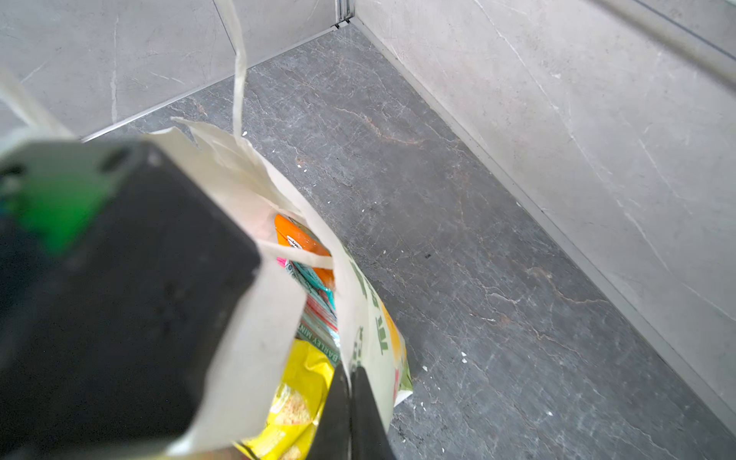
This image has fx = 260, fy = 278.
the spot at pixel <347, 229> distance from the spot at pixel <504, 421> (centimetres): 29.8
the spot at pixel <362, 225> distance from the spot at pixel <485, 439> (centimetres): 28.9
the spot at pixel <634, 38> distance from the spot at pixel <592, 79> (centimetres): 4.1
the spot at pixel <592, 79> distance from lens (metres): 0.278
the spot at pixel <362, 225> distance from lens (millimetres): 399
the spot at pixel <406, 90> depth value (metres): 0.495
